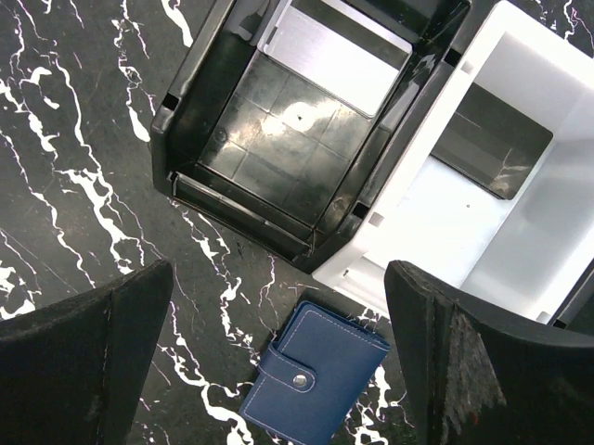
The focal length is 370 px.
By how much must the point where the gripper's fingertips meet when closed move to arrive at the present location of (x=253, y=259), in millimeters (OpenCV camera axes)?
(-25, 8, 128)

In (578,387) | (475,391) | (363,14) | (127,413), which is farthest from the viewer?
(363,14)

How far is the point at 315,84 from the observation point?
25.2 centimetres

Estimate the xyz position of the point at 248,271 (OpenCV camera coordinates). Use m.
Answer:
(-0.038, 0.034, 0.279)

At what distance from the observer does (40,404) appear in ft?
0.229

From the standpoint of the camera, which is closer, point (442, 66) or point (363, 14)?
point (442, 66)

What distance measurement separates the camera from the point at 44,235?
0.274 m

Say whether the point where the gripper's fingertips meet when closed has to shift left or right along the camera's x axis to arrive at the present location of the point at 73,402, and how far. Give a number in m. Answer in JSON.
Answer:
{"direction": "left", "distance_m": 0.042}

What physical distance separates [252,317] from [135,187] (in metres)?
0.132

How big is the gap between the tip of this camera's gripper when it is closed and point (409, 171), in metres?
0.089

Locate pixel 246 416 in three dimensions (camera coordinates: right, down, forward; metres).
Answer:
(-0.039, 0.145, 0.276)

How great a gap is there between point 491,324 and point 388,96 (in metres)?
0.205

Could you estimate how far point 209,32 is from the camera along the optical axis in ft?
0.582

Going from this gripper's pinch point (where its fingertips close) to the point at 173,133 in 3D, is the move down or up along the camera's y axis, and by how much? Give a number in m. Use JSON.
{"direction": "up", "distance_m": 0.066}

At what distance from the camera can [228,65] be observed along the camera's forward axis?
8.52 inches

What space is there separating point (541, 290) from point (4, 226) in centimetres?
37.0

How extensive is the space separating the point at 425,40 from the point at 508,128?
8.5cm

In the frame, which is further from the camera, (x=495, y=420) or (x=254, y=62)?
(x=254, y=62)

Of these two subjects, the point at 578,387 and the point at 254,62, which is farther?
the point at 254,62

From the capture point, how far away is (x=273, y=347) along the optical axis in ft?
0.888

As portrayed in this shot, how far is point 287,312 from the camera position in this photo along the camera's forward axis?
11.18 inches

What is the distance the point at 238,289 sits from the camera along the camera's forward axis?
0.922 ft

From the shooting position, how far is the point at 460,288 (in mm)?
280

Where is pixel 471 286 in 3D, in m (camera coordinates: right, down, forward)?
(0.128, 0.045, 0.266)

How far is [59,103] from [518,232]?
339 mm

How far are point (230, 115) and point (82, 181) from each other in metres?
0.121

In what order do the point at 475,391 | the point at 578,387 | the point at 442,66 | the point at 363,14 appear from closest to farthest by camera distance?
the point at 578,387 < the point at 475,391 < the point at 442,66 < the point at 363,14
